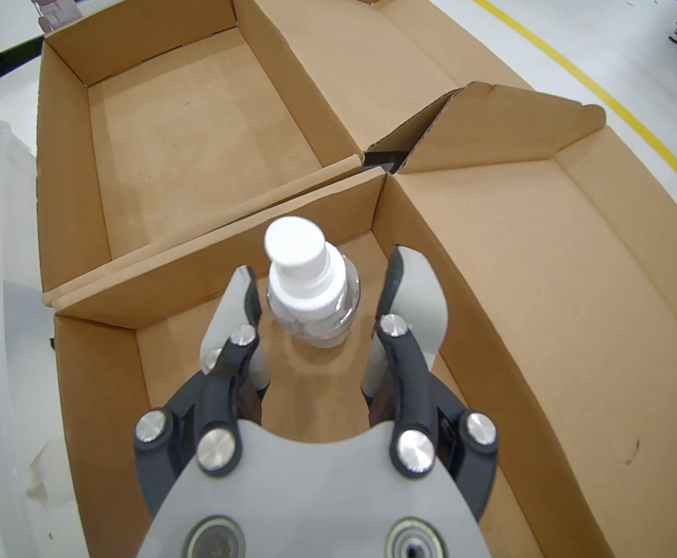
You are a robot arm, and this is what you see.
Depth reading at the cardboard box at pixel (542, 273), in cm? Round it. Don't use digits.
Sixteen centimetres.
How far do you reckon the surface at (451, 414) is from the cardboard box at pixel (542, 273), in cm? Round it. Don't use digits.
Thirteen centimetres.
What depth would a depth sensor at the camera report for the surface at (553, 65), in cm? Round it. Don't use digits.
One hundred seventeen centimetres.
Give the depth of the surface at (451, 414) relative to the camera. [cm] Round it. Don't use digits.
Eight centimetres.
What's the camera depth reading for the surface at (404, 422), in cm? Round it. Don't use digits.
Six centimetres.
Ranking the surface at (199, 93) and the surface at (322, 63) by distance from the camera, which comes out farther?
The surface at (199, 93).
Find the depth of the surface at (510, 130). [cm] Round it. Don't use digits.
Eighteen centimetres.
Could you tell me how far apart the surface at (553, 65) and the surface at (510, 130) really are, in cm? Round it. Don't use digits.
One hundred sixty-five centimetres.
